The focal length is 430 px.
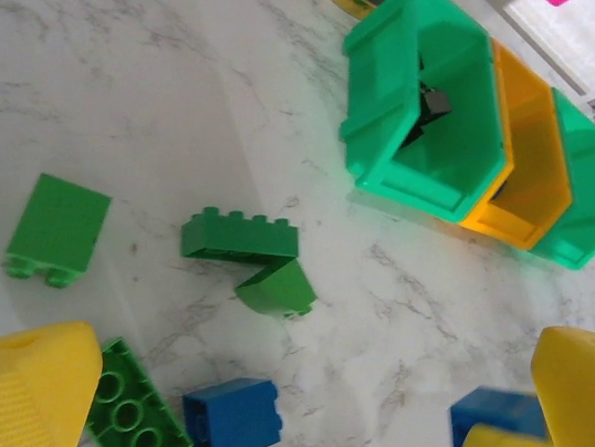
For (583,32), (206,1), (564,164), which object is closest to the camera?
(206,1)

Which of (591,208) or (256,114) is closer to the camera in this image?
(256,114)

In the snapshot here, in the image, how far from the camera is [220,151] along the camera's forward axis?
28.6 centimetres

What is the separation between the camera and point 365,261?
0.341m

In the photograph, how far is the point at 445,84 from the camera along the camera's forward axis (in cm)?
41.9

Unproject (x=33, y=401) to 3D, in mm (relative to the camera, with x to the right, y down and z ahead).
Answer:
(-44, 30, 74)

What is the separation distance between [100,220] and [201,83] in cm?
13.0

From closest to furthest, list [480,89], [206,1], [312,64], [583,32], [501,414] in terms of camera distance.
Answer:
[501,414]
[206,1]
[312,64]
[480,89]
[583,32]

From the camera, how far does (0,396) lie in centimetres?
6.6

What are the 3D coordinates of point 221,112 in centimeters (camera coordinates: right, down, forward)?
(-5.1, -7.5, 29.3)

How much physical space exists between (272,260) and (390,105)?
0.141 metres

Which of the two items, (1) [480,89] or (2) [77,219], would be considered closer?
(2) [77,219]

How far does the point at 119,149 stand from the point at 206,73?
0.279ft

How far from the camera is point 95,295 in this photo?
0.730 ft

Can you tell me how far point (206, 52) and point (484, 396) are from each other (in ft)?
0.885

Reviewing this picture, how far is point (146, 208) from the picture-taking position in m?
0.248

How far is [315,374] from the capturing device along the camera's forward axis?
0.951 feet

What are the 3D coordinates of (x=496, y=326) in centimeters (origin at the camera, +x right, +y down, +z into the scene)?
(19.9, 10.4, 42.8)

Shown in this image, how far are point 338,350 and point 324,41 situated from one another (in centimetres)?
25.8

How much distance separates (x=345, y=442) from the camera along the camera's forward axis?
291mm

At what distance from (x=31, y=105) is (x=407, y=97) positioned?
0.744ft

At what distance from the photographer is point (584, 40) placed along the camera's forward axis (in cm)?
68.9

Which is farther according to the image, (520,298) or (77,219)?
(520,298)
